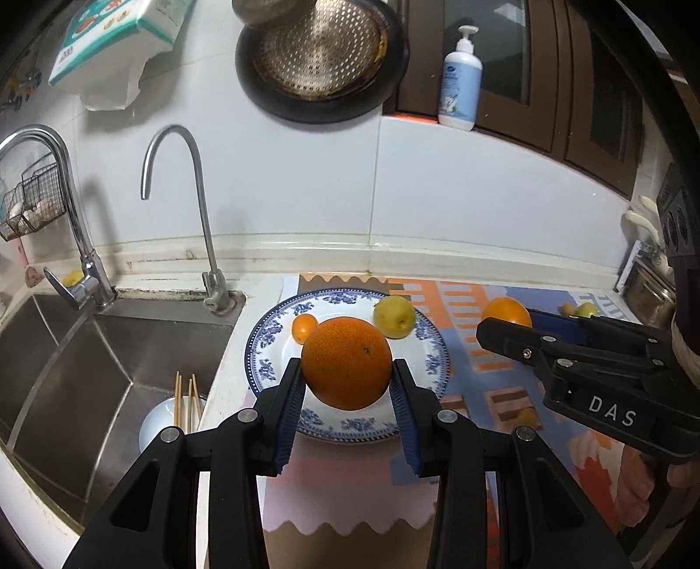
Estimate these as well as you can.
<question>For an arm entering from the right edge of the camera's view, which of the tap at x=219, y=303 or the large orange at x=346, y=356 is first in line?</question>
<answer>The large orange.</answer>
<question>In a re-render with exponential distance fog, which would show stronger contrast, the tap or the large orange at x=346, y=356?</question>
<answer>The large orange.</answer>
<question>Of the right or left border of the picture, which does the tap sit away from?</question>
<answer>Right.</answer>
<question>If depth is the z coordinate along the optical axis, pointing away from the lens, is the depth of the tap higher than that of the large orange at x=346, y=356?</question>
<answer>Yes.</answer>
